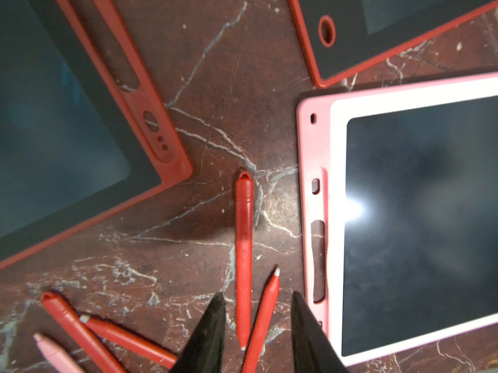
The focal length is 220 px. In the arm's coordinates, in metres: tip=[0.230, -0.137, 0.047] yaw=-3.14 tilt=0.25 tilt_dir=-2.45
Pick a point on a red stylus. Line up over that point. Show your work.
Red stylus: at (245, 183)
Spot straight below the gripper: (247, 255)
Error right in the image ~ 0.000 m
Error up in the image ~ 0.041 m
Image right, in the arm's axes = (cos(yaw), sin(yaw)) = (cos(-3.14), sin(-3.14)) = (-1.000, -0.002)
Image up, in the arm's axes = (-sin(yaw), cos(yaw)) = (0.002, -1.000)
Move = error right * image right + error up * image up = 0.000 * (-1.000, -0.002) + 0.041 * (0.002, -1.000) = (0.000, -0.041) m
New position = tip + move = (0.230, -0.137) + (0.000, -0.041) = (0.230, -0.178) m
Length of the move = sqrt(0.000**2 + (-0.041)**2) = 0.041 m
Lined up before moving (within 0.02 m)? 0.041 >= 0.02, so no
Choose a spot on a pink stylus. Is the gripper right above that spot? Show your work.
Pink stylus: at (53, 352)
Spot straight below the gripper: (247, 255)
Error right in the image ~ -0.112 m
Error up in the image ~ -0.049 m
Image right, in the arm's axes = (cos(yaw), sin(yaw)) = (cos(-3.14), sin(-3.14)) = (-1.000, -0.002)
Image up, in the arm's axes = (-sin(yaw), cos(yaw)) = (0.002, -1.000)
Move = error right * image right + error up * image up = -0.112 * (-1.000, -0.002) + (-0.049) * (0.002, -1.000) = (0.112, 0.049) m
New position = tip + move = (0.230, -0.137) + (0.112, 0.049) = (0.342, -0.088) m
Length of the move = sqrt(0.112**2 + 0.049**2) = 0.122 m
Lined up (within 0.02 m)? 0.122 >= 0.02, so no
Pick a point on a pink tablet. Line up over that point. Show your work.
Pink tablet: at (436, 164)
Spot straight below the gripper: (247, 255)
Error right in the image ~ 0.110 m
Error up in the image ~ 0.046 m
Image right, in the arm's axes = (cos(yaw), sin(yaw)) = (cos(-3.14), sin(-3.14)) = (-1.000, -0.002)
Image up, in the arm's axes = (-sin(yaw), cos(yaw)) = (0.002, -1.000)
Move = error right * image right + error up * image up = 0.110 * (-1.000, -0.002) + 0.046 * (0.002, -1.000) = (-0.110, -0.046) m
New position = tip + move = (0.230, -0.137) + (-0.110, -0.046) = (0.120, -0.183) m
Length of the move = sqrt((-0.110)**2 + (-0.046)**2) = 0.119 m
Lined up before moving (within 0.02 m)? 0.119 >= 0.02, so no
